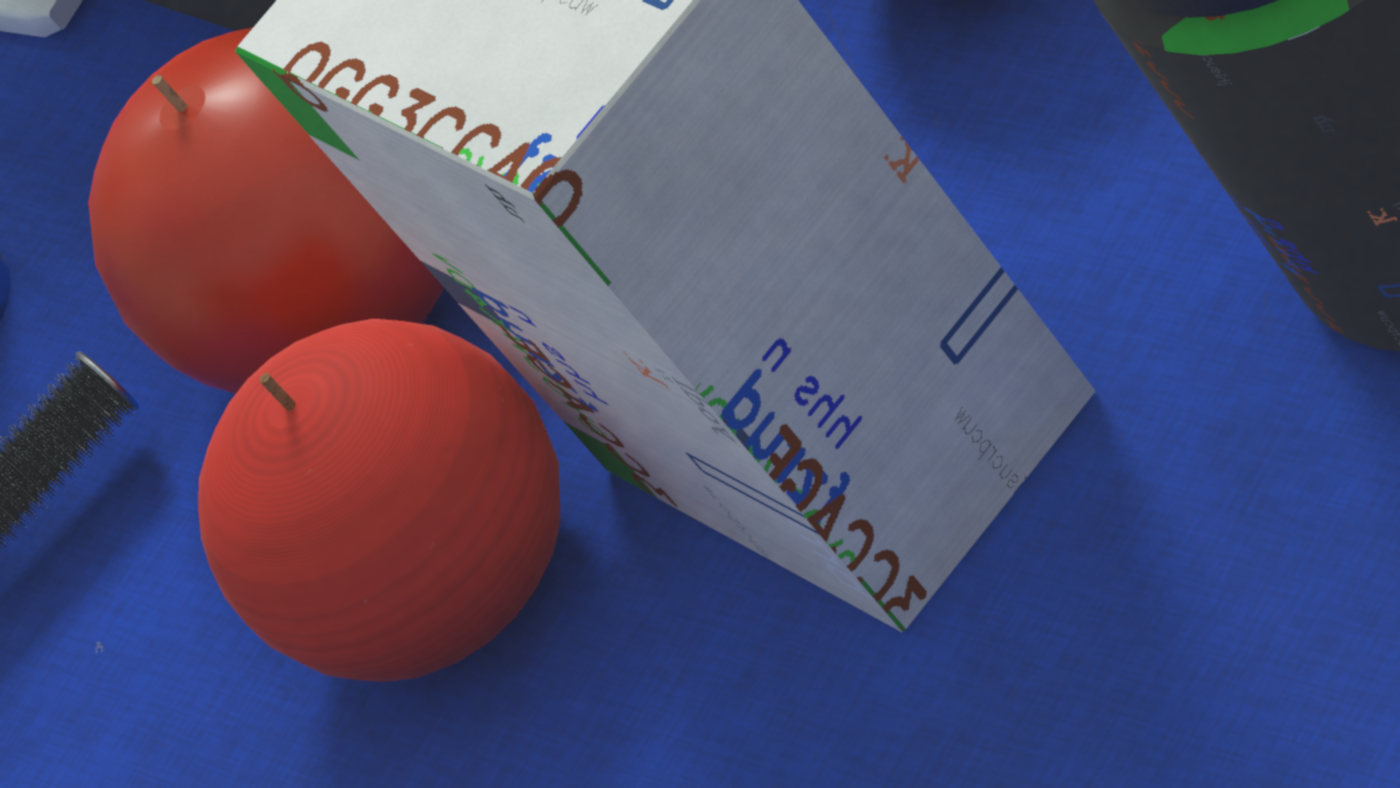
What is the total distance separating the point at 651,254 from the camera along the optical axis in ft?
3.230

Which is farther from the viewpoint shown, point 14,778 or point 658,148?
point 14,778

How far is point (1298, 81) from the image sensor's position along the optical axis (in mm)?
967

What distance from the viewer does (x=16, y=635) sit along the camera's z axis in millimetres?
1198

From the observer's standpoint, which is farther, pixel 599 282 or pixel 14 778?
pixel 14 778

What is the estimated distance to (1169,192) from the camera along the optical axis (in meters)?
1.098

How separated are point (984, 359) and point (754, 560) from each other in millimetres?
76

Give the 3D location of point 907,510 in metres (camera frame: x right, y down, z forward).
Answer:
(0.042, 0.023, 1.051)

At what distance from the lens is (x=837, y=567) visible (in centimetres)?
105.2

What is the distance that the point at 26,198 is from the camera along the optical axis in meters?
1.292

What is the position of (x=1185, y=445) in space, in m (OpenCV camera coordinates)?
(0.097, 0.010, 1.054)

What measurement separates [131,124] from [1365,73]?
31.5cm

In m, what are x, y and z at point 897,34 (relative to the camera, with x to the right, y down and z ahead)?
(0.044, -0.080, 1.169)

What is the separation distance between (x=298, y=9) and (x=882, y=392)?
0.450 feet

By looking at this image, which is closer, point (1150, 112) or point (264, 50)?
point (264, 50)

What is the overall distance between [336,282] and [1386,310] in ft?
0.805

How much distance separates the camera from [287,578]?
1.079 meters

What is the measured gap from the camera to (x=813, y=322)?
40.04 inches

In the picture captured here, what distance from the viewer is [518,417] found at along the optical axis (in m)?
1.093

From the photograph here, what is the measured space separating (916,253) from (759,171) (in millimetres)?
48

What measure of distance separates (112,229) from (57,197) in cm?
13.4
